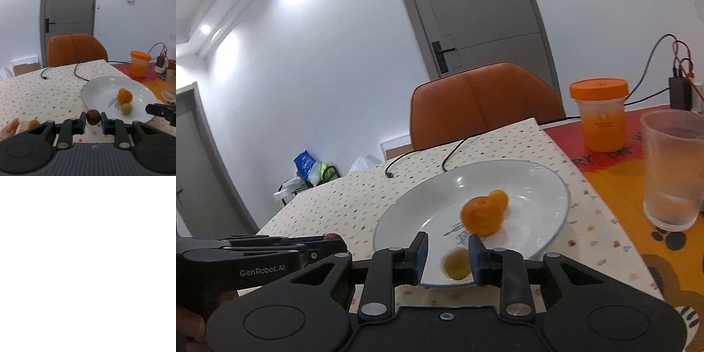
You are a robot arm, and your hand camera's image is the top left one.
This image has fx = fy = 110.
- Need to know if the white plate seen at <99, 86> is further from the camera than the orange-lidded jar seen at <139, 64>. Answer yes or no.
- no
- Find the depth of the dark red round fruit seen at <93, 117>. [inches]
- 5.4 in
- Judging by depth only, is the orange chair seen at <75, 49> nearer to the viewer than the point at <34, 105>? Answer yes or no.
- no
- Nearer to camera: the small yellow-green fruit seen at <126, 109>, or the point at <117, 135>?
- the point at <117, 135>
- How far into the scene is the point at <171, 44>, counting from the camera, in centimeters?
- 56.1 cm
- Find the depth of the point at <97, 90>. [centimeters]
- 31.0 cm
